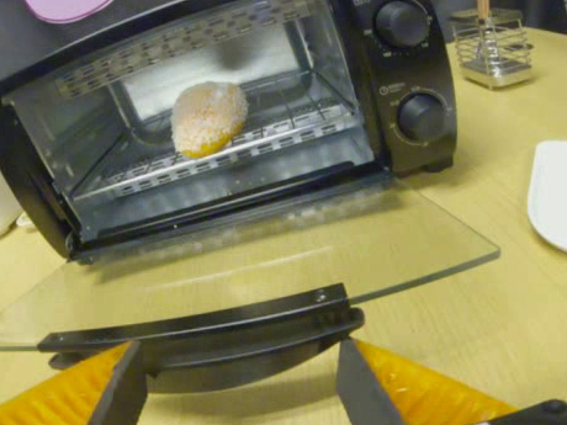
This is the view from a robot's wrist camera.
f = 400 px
Q: How far is the toaster oven from me, looking through this camera? Answer in a sentence.
A: The distance between the lens and the toaster oven is 25.7 centimeters.
Q: open gripper how much for the food located at 212,102? Answer in a sentence.
A: From the image, the width of the food located at 212,102 is estimated at 5.7 centimeters.
Q: Can you measure the toaster oven located at 365,90 to the food located at 212,102? Answer in a sentence.
A: The direct distance between the toaster oven located at 365,90 and the food located at 212,102 works out to 11.4 centimeters.
Q: The food located at 212,102 — depth? Answer in a sentence.
A: Seen from the camera, the food located at 212,102 lies at a depth of 30.0 centimeters.
